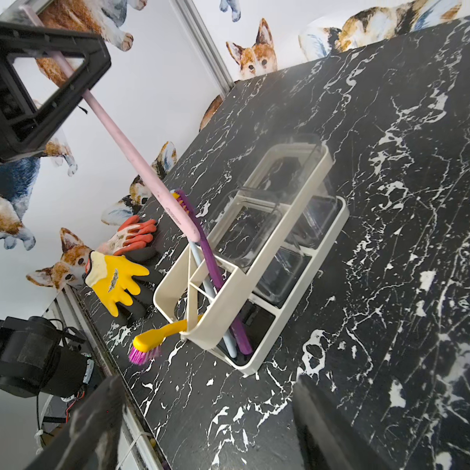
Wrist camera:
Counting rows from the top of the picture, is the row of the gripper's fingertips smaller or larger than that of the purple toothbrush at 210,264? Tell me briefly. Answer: The row number is larger for the gripper's fingertips.
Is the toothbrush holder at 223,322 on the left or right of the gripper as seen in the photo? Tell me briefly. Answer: Right, judging by the image.
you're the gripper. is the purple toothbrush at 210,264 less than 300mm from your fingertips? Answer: Yes
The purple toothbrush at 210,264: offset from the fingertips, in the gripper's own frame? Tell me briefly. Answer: Move 1mm right, 42mm down and 145mm forward.
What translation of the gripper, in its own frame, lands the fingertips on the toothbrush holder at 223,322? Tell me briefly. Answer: It's 12mm right, 79mm down and 115mm forward in the gripper's frame.
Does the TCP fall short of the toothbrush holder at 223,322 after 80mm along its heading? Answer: Yes
